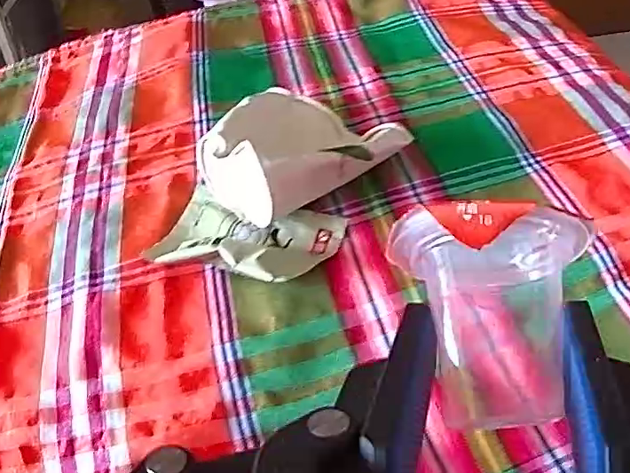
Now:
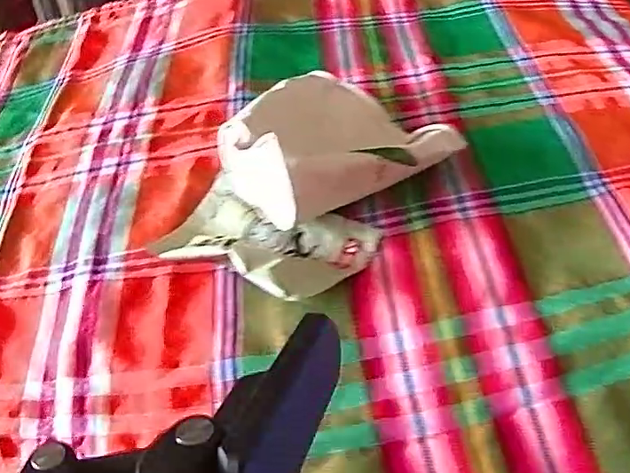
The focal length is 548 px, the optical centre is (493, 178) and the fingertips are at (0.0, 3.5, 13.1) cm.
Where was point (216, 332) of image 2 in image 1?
[212, 322]
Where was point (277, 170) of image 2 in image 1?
[254, 173]
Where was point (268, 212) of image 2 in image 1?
[245, 214]
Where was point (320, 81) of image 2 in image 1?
[279, 96]
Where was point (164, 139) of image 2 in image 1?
[140, 162]
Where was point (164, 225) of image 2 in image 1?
[152, 236]
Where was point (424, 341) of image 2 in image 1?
[396, 307]
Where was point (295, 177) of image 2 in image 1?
[271, 178]
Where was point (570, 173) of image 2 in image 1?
[508, 155]
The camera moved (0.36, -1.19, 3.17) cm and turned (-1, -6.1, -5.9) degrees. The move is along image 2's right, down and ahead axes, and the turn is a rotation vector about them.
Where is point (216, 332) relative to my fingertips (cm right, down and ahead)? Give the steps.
Match in image 1: (212, 322)
Lens distortion: large, but it mostly cancels out here
Corrected for the turn = (212, 322) rotated by (1, 6.1, 5.9) degrees = (271, 280)
Shift in x = 271 - 216 = 55 px
Pixels from centre = 271 - 493 = -222 px
Depth = (focal length * move right - pixels from centre * move ahead) / shift = (548 * 0.36 - (-222) * 3.17) / 55 = (197.28 - (-703.74)) / 55 = 901.02 / 55 = 16.4 cm
Right of the camera ≈ -9.4 cm
Down from the camera ≈ 5.2 cm
Offset = (right, down, depth) - fingertips = (-9.4, 5.2, 16.4) - (0.0, 3.5, 13.1) = (-9.4, 1.7, 3.3) cm
Would the fingertips close on that exact spot? no
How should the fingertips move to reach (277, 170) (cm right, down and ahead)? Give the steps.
Match in image 1: (254, 173)
Lens distortion: too large to triangulate
Depth by eye ≈ 17.6 cm
Right of the camera ≈ -7.3 cm
Down from the camera ≈ -0.2 cm
Offset = (right, down, depth) - fingertips = (-7.3, -0.2, 17.6) - (0.0, 3.5, 13.1) = (-7.3, -3.7, 4.5) cm
Would the fingertips close on that exact spot? no
